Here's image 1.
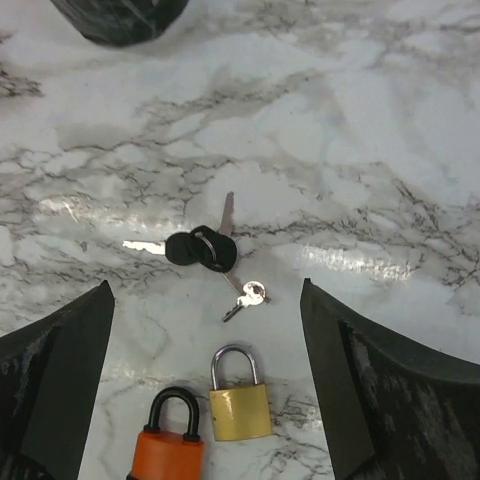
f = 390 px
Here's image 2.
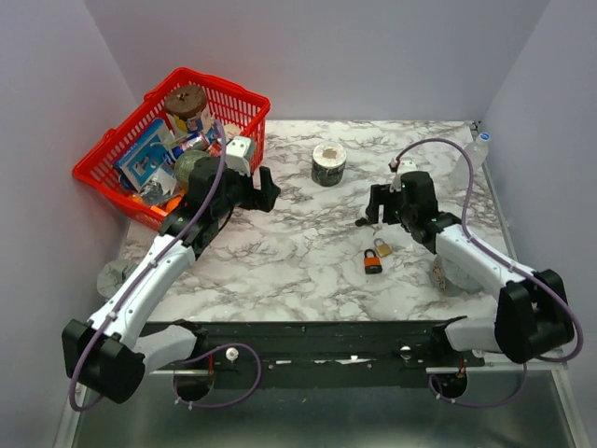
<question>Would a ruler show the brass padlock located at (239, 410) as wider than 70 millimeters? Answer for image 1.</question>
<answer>No</answer>
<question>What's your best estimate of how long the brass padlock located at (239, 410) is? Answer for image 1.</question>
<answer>About 57 millimeters</answer>
